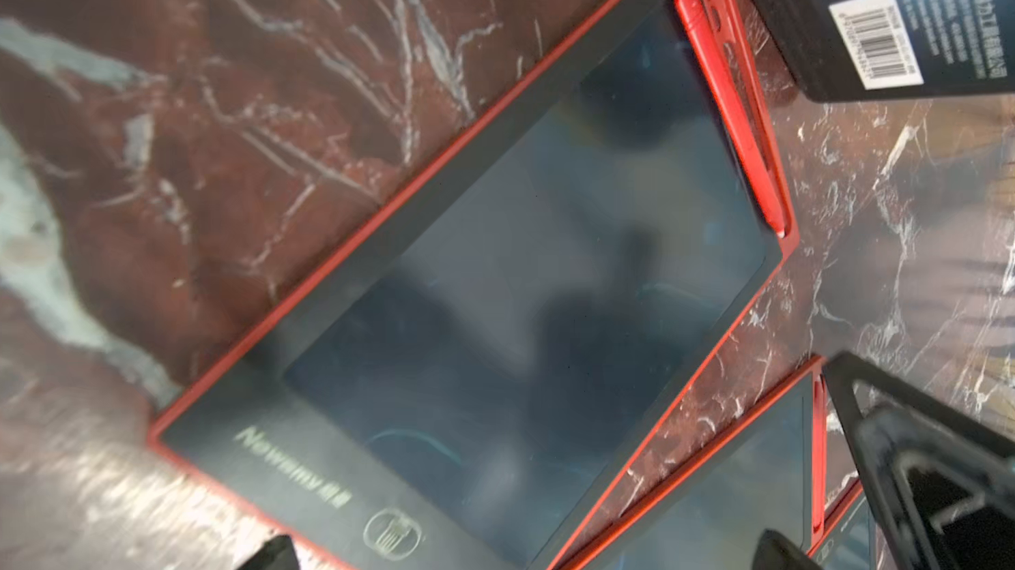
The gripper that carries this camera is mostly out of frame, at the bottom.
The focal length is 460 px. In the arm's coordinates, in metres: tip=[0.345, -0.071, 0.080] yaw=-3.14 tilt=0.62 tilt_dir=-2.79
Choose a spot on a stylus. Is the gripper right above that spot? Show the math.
Stylus: at (692, 13)
Where the gripper would land: (421, 421)
Gap right in the image ≈ 0.105 m
Gap up in the image ≈ 0.119 m
Image right, in the arm's axes = (cos(yaw), sin(yaw)) = (cos(-3.14), sin(-3.14)) = (-1.000, -0.002)
Image up, in the arm's axes = (-sin(yaw), cos(yaw)) = (0.002, -1.000)
Move = gap right * image right + gap up * image up = 0.105 * (-1.000, -0.002) + 0.119 * (0.002, -1.000) = (-0.105, -0.119) m
New position = tip + move = (0.345, -0.071) + (-0.105, -0.119) = (0.240, -0.190) m
Distance to move = sqrt((-0.105)^2 + (-0.119)^2) = 0.159 m
Lined up (within 0.02 m)? 0.159 >= 0.02, so no
